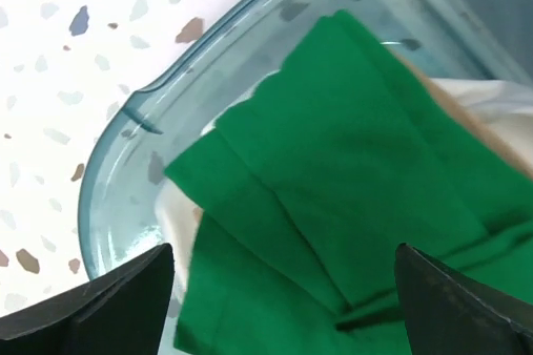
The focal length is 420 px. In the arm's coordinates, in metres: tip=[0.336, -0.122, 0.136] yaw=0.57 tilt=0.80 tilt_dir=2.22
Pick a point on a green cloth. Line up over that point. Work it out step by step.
Green cloth: at (340, 165)
Going straight down, the gripper lands at: (291, 237)
Offset right in the picture ≈ 0.022 m
Offset up in the picture ≈ 0.033 m
Picture right, in the arm's axes = (cos(yaw), sin(yaw)) = (cos(0.57), sin(0.57)) = (0.842, 0.540)
Picture up, in the arm's axes = (-sin(yaw), cos(yaw)) = (-0.540, 0.842)
Move = offset right × picture right + offset up × picture up = 0.022 × (0.842, 0.540) + 0.033 × (-0.540, 0.842) = (0.001, 0.040) m
New position = tip + move = (0.336, -0.122) + (0.001, 0.040) = (0.337, -0.082) m
Length of the move = √(0.001² + 0.040²) = 0.040 m
Lined up to begin with (within 0.02 m)? 0.040 ≥ 0.02, so no
